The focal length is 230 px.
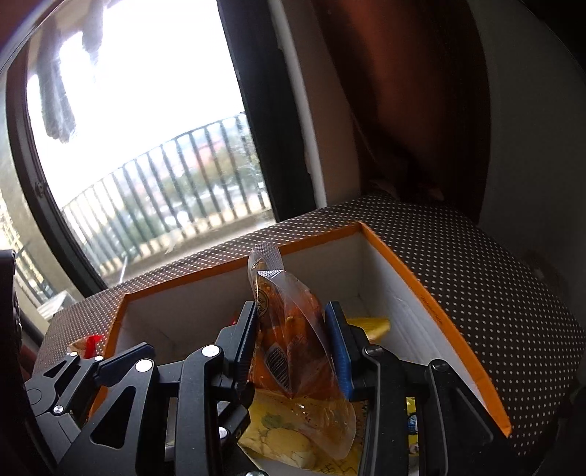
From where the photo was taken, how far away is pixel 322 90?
0.38 metres

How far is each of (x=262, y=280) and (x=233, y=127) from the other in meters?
0.57

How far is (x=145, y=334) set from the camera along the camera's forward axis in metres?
0.22

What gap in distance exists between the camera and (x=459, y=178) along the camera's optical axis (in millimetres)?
360

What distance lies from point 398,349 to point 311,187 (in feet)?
1.59

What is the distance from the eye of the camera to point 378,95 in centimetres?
31.8

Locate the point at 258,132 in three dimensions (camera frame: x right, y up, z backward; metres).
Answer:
(-0.087, 0.305, -0.504)

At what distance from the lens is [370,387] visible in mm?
64

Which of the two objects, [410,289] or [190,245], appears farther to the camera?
[190,245]

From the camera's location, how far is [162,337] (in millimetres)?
240

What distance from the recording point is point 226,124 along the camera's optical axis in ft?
1.71

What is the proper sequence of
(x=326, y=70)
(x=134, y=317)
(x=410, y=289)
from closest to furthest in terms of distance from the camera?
(x=410, y=289) → (x=134, y=317) → (x=326, y=70)

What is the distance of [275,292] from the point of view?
0.357 ft

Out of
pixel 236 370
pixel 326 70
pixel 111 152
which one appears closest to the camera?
pixel 236 370

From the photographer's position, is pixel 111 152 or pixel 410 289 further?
pixel 111 152

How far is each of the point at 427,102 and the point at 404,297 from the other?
1.135 feet

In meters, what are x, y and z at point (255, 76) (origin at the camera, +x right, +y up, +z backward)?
(-0.091, 0.419, -0.409)

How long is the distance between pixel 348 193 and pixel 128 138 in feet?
2.05

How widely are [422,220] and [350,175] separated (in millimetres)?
210

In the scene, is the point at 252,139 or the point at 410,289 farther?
the point at 252,139

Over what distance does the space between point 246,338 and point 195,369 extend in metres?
0.03

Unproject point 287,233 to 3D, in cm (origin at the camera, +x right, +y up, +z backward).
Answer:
(-1.3, 4.4, -45.4)

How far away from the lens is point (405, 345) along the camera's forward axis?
18.3cm
